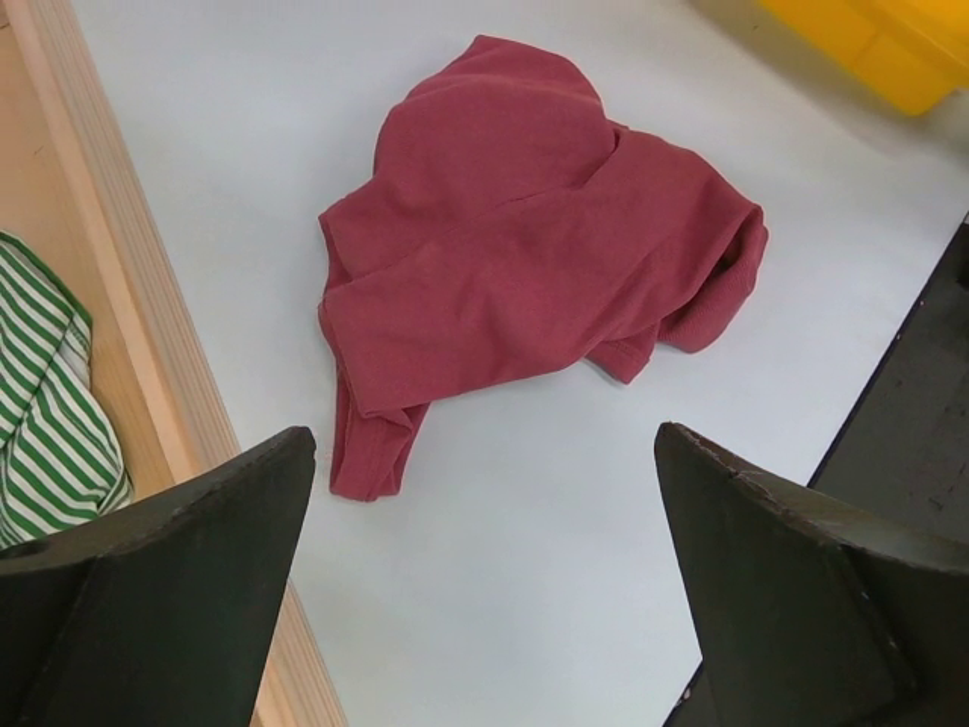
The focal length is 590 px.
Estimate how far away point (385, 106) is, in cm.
38.9
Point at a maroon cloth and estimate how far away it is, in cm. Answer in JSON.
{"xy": [526, 235], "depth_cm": 30.4}
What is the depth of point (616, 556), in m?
0.333
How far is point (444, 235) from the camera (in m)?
0.313
